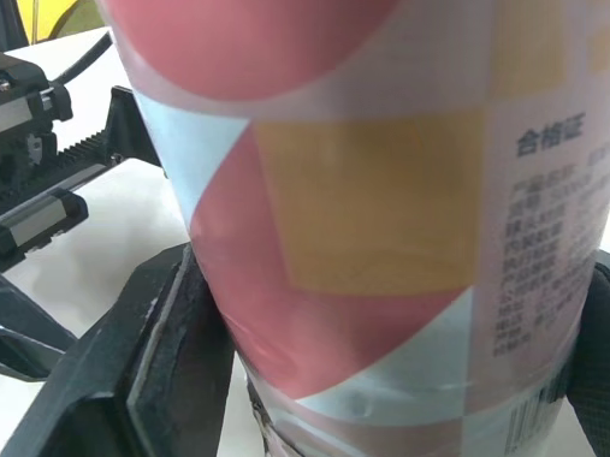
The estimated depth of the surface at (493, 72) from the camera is 0.040 m.
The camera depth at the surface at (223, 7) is 0.040 m.
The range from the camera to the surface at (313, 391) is 0.061 m.
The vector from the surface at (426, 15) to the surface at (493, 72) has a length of 0.008 m.
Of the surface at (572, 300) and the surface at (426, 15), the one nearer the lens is the surface at (426, 15).
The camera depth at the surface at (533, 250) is 0.051 m.
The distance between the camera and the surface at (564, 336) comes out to 0.062 m.
